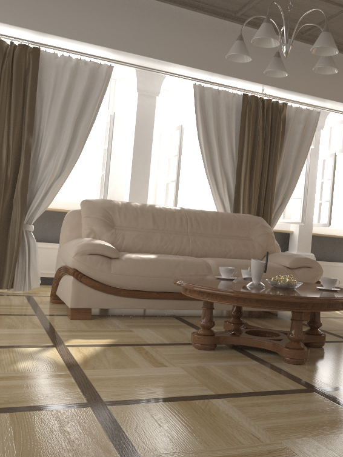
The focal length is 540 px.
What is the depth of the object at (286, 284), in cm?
325.5
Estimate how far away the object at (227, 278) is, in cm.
353.5
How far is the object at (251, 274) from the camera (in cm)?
334.1
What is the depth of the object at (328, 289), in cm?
337.6
